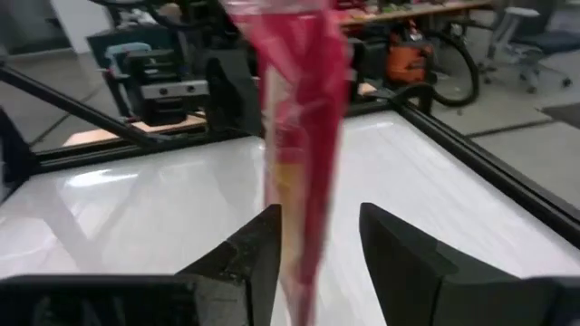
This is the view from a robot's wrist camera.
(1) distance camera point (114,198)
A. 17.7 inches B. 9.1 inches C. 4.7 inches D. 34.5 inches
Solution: A. 17.7 inches
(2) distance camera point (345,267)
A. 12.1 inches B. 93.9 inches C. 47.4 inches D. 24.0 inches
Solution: A. 12.1 inches
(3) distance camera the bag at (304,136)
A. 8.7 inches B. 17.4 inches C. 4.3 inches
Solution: C. 4.3 inches
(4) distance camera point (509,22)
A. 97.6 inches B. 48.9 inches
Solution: A. 97.6 inches
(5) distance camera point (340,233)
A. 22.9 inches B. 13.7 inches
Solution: B. 13.7 inches
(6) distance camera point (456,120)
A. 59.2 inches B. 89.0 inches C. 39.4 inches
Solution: B. 89.0 inches
